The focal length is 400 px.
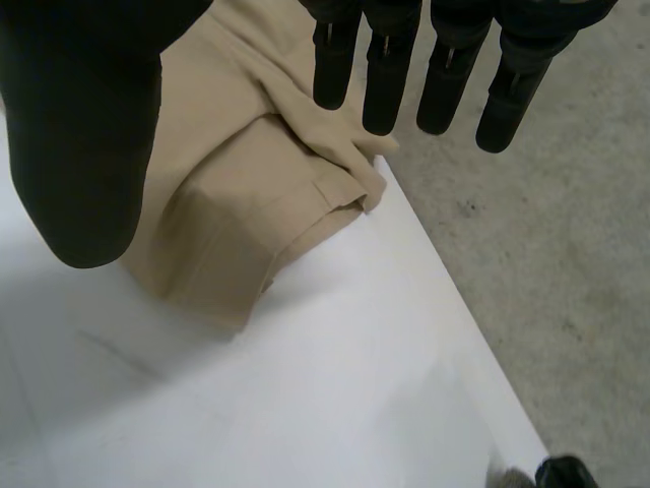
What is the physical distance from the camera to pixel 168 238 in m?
0.218

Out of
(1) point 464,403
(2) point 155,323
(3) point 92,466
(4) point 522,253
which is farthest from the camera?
(4) point 522,253

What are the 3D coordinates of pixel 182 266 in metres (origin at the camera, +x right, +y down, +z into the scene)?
(-0.075, 0.014, 0.215)

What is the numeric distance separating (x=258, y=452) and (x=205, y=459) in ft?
0.098

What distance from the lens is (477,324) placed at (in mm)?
588

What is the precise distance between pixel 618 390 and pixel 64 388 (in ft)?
2.020

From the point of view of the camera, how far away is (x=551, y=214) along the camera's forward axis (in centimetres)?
52.6

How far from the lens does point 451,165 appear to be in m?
0.585

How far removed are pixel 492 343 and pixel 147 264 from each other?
52.7 cm

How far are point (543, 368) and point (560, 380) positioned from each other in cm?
2.4

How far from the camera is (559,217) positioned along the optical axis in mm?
522

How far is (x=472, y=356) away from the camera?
499mm

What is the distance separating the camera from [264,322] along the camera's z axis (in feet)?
0.789

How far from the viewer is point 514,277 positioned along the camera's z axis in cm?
55.8

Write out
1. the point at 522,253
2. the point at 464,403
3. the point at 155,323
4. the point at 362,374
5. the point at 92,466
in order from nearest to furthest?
the point at 92,466, the point at 155,323, the point at 362,374, the point at 464,403, the point at 522,253

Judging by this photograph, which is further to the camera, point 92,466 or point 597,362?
point 597,362

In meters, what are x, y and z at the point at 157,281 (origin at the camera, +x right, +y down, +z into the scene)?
(-0.081, 0.020, 0.198)

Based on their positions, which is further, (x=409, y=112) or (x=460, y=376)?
(x=409, y=112)

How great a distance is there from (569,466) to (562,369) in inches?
11.15

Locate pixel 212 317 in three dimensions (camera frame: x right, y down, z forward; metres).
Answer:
(-0.058, 0.041, 0.213)

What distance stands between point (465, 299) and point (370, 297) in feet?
0.957

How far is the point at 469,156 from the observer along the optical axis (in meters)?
0.571
